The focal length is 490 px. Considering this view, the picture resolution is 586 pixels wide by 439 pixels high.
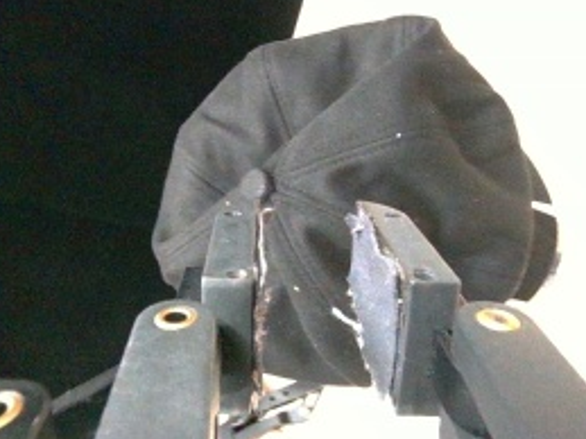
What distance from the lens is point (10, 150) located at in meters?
1.065

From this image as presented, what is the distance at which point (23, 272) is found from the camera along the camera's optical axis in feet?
3.789

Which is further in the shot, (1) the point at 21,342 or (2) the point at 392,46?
(1) the point at 21,342

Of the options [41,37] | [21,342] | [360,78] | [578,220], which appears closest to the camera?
[360,78]

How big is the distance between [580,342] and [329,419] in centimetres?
24.9

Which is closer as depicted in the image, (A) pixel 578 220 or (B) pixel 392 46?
(B) pixel 392 46

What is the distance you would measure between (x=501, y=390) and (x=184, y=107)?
50.23 inches

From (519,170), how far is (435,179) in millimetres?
59

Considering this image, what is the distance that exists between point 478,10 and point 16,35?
3.169 feet

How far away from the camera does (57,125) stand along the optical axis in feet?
3.623

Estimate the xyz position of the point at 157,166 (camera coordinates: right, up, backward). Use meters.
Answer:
(-0.355, 0.139, -1.263)

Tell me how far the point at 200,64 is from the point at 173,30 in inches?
4.20

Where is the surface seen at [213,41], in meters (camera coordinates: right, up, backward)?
(-0.206, 0.460, -1.254)

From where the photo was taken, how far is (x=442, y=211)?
25.2 cm

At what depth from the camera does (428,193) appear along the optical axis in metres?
0.248

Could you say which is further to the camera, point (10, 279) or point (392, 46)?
point (10, 279)

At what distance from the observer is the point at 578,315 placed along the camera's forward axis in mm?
349

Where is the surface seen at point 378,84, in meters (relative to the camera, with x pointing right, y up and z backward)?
(0.042, 0.067, -0.247)

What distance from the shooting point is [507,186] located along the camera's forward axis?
0.269 meters

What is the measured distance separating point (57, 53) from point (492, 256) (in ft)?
3.572

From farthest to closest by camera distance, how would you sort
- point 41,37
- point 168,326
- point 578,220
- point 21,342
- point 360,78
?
1. point 21,342
2. point 41,37
3. point 578,220
4. point 360,78
5. point 168,326

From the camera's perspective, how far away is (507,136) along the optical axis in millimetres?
271

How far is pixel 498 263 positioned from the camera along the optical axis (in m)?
0.276
